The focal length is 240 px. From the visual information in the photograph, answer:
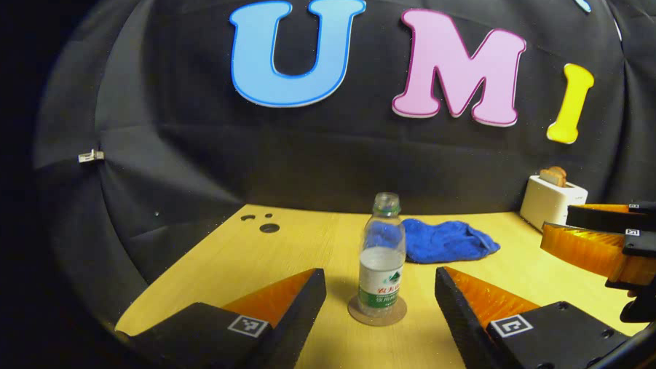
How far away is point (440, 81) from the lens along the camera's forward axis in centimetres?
43.0

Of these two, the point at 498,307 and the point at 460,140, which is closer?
the point at 498,307

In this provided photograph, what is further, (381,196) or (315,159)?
(315,159)

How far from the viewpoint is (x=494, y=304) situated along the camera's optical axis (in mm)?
80

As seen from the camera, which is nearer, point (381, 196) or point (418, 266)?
point (381, 196)

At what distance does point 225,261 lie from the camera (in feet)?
1.496

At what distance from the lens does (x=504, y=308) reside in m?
0.073

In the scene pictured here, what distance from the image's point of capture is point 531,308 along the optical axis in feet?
0.208

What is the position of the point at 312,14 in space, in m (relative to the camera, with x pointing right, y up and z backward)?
(-0.062, 0.419, -0.395)

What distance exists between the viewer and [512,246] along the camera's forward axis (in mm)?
434

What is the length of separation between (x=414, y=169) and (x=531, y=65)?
0.477 meters

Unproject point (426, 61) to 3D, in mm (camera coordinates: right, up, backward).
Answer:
(200, 304, -413)

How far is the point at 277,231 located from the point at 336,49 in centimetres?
50.8

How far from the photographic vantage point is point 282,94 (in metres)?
0.484

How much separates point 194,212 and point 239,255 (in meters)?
0.354

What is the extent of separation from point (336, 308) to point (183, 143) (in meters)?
0.624

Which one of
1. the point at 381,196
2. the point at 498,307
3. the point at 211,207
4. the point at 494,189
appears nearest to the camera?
the point at 498,307

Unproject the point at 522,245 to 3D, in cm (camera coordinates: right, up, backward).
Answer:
(47.5, -19.6, -42.7)

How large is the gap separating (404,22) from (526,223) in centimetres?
72.6

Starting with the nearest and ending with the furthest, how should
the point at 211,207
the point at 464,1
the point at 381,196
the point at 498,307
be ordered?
the point at 498,307, the point at 381,196, the point at 464,1, the point at 211,207

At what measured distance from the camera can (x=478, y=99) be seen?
1.436ft

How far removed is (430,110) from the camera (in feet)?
1.522

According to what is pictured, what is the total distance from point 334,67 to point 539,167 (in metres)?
0.676
